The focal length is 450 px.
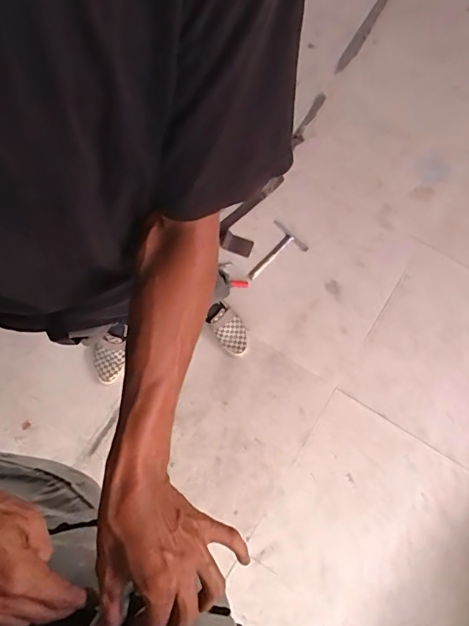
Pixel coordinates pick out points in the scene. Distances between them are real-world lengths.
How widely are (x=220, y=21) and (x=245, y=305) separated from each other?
1.24 metres

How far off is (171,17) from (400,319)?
1379 mm

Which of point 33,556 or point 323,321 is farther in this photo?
point 323,321

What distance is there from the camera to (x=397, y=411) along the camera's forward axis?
1.40 metres

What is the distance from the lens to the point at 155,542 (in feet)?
1.17

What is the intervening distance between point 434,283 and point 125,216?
1.32 metres

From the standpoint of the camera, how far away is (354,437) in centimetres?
139.5

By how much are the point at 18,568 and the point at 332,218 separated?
138.6cm

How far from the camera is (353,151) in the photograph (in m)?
1.56

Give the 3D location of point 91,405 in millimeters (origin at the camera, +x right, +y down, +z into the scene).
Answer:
(-451, 291, 1403)

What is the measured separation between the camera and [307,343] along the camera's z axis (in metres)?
1.44

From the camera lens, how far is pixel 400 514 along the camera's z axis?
135.5cm

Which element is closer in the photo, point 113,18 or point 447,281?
point 113,18

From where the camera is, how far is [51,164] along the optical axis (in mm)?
277

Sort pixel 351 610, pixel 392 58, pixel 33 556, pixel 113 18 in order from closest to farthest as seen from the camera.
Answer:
1. pixel 113 18
2. pixel 33 556
3. pixel 351 610
4. pixel 392 58

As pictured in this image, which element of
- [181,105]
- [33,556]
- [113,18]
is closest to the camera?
[113,18]

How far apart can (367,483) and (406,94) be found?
4.304ft

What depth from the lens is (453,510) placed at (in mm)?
1358

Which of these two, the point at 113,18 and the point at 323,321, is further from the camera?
the point at 323,321

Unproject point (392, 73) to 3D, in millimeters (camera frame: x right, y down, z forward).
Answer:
(555, -840, 1567)

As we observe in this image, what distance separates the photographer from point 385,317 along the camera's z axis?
1.46m

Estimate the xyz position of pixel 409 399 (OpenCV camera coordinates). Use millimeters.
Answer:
(552, 273, 1406)

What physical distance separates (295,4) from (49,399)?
4.458ft
